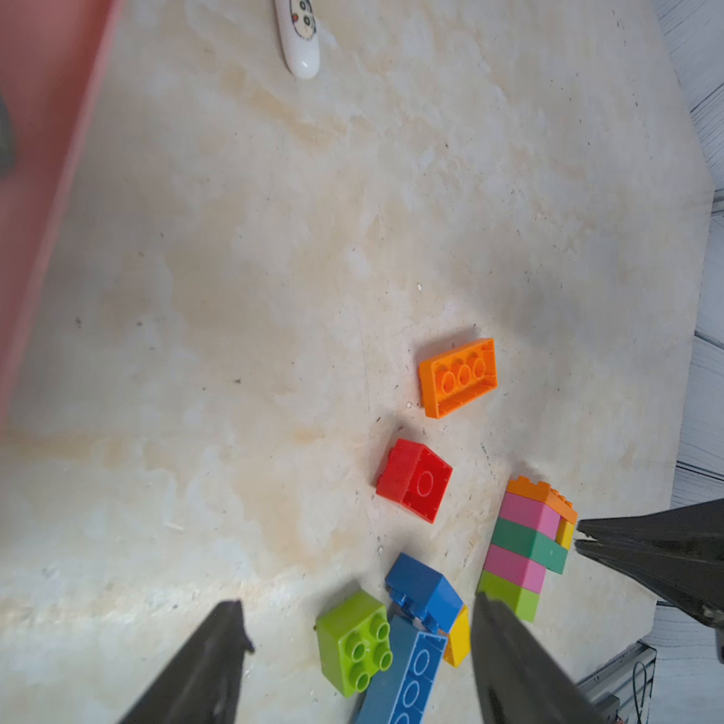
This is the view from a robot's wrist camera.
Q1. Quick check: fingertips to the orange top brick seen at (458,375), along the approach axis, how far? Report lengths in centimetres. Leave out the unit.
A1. 15.7

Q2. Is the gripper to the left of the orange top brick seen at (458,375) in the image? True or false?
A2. True.

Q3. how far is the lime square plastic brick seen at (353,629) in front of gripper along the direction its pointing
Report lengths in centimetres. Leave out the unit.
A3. 6.2

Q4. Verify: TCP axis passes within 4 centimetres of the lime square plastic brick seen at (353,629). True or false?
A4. False.

